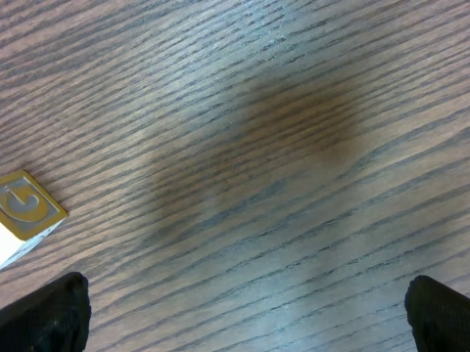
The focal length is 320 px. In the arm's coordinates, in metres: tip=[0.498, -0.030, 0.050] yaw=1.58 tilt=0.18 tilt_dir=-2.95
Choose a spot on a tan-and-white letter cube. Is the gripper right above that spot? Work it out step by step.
Tan-and-white letter cube: pixel (5, 213)
Spot straight below the gripper: (259, 221)
Gap right in the image ~ -0.101 m
Gap up in the image ~ 0.011 m
Image right, in the arm's axes = (cos(yaw), sin(yaw)) = (cos(1.58), sin(1.58)) = (-0.009, 1.000)
Image up, in the arm's axes = (-sin(yaw), cos(yaw)) = (-1.000, -0.009)
Move = gap right * image right + gap up * image up = -0.101 * (-0.009, 1.000) + 0.011 * (-1.000, -0.009) = (-0.010, -0.101) m
New position = tip + move = (0.498, -0.030) + (-0.010, -0.101) = (0.488, -0.131) m
Length of the move = sqrt((-0.010)**2 + (-0.101)**2) = 0.101 m
Lined up (within 0.02 m)? 0.101 >= 0.02, so no
